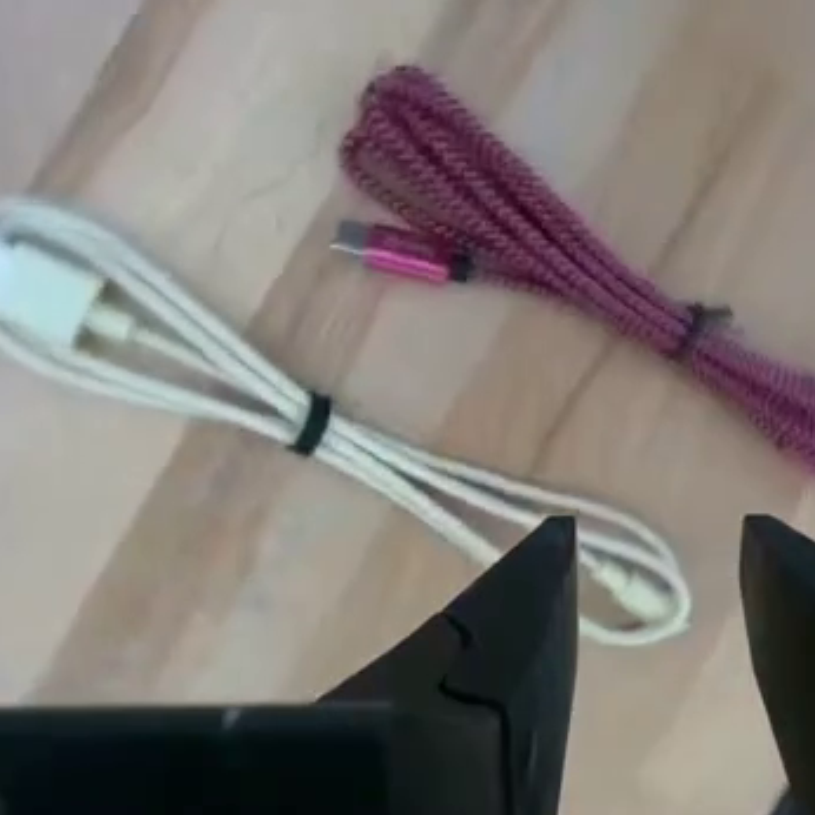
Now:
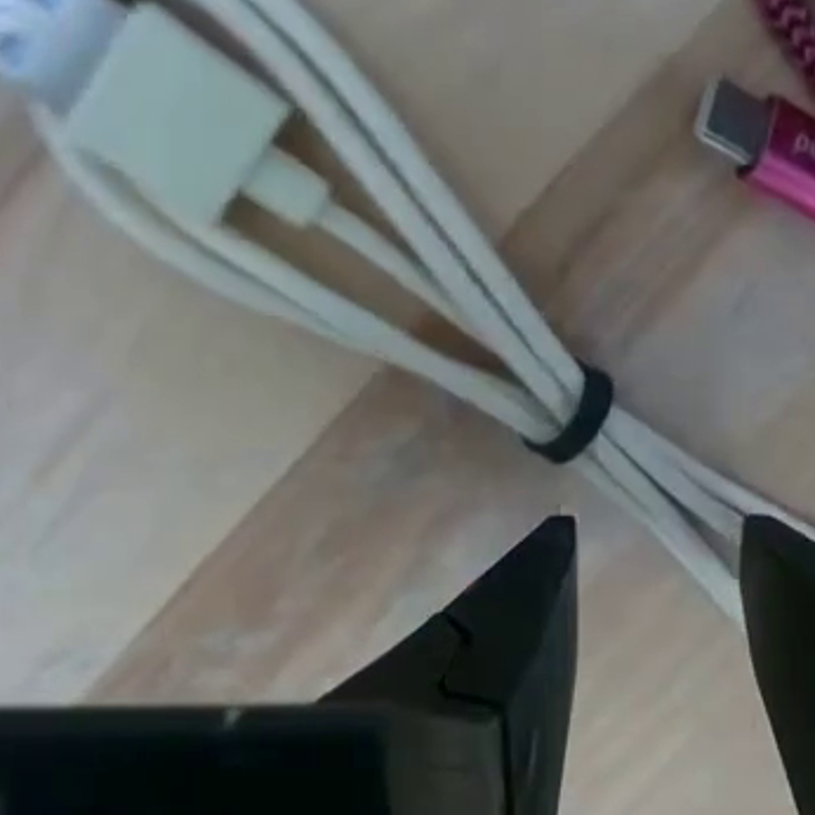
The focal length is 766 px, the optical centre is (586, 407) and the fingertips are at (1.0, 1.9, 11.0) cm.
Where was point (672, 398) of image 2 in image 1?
[386, 408]
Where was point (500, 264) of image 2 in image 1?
[245, 344]
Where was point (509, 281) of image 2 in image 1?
[254, 353]
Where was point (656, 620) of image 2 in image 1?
[428, 572]
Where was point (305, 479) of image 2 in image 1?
[157, 508]
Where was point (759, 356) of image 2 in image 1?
[429, 370]
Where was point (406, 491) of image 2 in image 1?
[225, 504]
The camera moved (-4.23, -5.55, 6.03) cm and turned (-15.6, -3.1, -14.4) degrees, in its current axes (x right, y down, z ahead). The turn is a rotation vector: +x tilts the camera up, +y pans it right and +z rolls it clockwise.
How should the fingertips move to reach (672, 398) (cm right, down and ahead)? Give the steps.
In image 1: (386, 408)
Lens distortion: small
Corrected for the turn = (386, 408) rotated by (15.6, 3.1, 14.4) degrees = (454, 150)
Shift in y = 150 - 398 = -248 px
Pixels from centre = 150 - 407 = -257 px
Depth = (focal length · move down - pixels from centre · move ahead) / shift = (766 · (-5.55) - (-257) · 6.03) / (-248) = (-4251.3 - (-1549.71)) / (-248) = -2701.59 / (-248) = 10.9 cm
Right of the camera = (x - centre x) · depth / focal length = (672 - 586) · 10.9 / 766 = 1.2 cm
Down from the camera = (y - centre y) · depth / focal length = (398 - 407) · 10.9 / 766 = -0.1 cm
Offset = (right, down, depth) - fingertips = (1.2, -0.1, 10.9) - (1.0, 1.9, 11.0) = (0.2, -2.0, -0.1) cm
Between the fingers? no
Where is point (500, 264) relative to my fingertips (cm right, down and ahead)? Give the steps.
In image 1: (245, 344)
Lens distortion: small
Corrected for the turn = (245, 344) rotated by (15.6, 3.1, 14.4) degrees = (324, 45)
Shift in y = 45 - 264 = -219 px
Pixels from centre = 45 - 407 = -362 px
Depth = (focal length · move down - pixels from centre · move ahead) / shift = (766 · (-5.55) - (-362) · 6.03) / (-219) = (-4251.3 - (-2182.86)) / (-219) = -2068.44 / (-219) = 9.4 cm
Right of the camera = (x - centre x) · depth / focal length = (500 - 586) · 9.4 / 766 = -1.1 cm
Down from the camera = (y - centre y) · depth / focal length = (264 - 407) · 9.4 / 766 = -1.8 cm
Offset = (right, down, depth) - fingertips = (-1.1, -1.8, 9.4) - (1.0, 1.9, 11.0) = (-2.1, -3.7, -1.6) cm
Between the fingers? no
